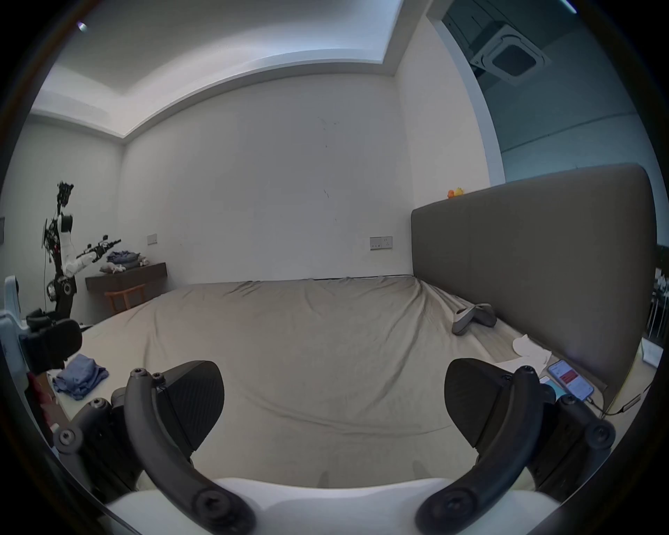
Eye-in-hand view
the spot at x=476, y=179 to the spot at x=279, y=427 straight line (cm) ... 108
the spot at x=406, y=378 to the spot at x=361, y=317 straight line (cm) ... 39
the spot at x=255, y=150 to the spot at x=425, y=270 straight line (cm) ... 157
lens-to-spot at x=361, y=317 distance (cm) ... 77
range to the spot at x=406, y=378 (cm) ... 39
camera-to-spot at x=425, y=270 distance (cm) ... 121
